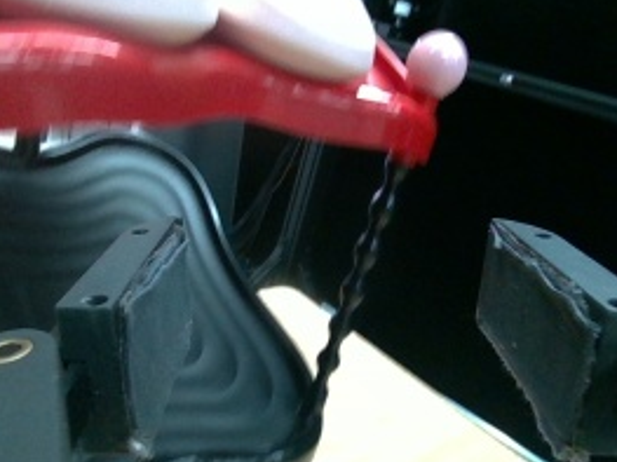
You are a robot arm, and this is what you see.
Q: Hey, how wide's the pink ball @ (439,64)?
A: 31 millimetres B: 16 millimetres
A: A
Q: Is the pink ball @ (439,64) or is the black ribbed shelf @ (43,254) the farther one from the camera?
A: the pink ball B: the black ribbed shelf
A: B
